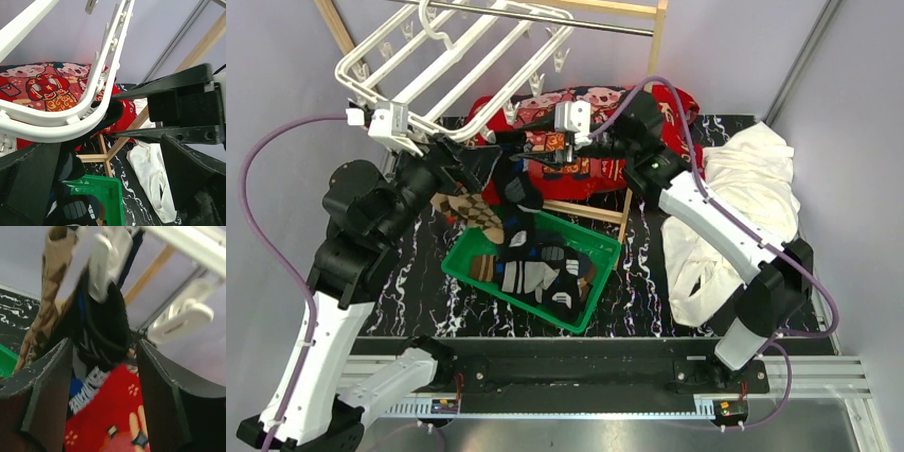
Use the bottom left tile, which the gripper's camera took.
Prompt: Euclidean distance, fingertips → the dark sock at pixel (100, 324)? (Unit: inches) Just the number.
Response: 0.6

